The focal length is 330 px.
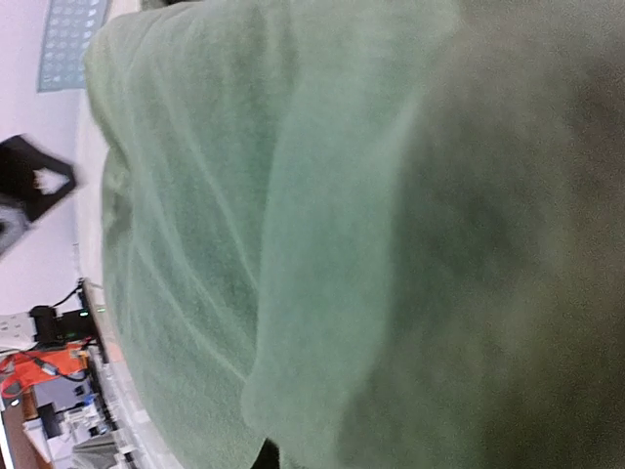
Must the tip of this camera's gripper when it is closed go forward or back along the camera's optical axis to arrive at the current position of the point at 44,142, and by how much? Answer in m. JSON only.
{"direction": "forward", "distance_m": 0.395}

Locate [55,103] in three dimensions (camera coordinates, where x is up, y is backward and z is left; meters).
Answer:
(0.246, -0.464, 0.490)

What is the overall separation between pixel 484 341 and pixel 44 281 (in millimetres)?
924

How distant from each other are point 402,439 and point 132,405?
1.501ft

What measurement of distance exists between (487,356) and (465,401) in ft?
0.035

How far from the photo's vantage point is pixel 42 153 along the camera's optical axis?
15.9 cm

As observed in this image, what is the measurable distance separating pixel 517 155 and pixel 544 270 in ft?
0.070

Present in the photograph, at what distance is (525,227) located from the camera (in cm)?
5.2

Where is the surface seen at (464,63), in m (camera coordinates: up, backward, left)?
(0.033, -0.055, -0.030)

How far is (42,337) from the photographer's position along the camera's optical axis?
459 mm

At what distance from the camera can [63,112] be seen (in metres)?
0.485

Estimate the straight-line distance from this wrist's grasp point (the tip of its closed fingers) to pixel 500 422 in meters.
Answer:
0.057

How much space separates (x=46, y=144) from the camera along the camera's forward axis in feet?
1.617

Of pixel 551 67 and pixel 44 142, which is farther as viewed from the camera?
pixel 44 142

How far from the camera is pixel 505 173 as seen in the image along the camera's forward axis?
5.3 centimetres

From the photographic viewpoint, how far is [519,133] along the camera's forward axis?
5.1cm

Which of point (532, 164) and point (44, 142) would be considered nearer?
point (532, 164)

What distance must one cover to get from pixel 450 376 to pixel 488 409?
0.011 meters

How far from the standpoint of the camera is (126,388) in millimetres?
368

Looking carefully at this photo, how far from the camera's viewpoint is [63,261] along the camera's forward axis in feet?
2.152

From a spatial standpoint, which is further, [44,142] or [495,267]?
[44,142]

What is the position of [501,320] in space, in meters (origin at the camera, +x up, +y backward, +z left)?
(-0.016, -0.053, -0.034)

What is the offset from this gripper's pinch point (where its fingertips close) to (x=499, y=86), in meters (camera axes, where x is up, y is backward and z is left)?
(0.080, 0.041, -0.034)
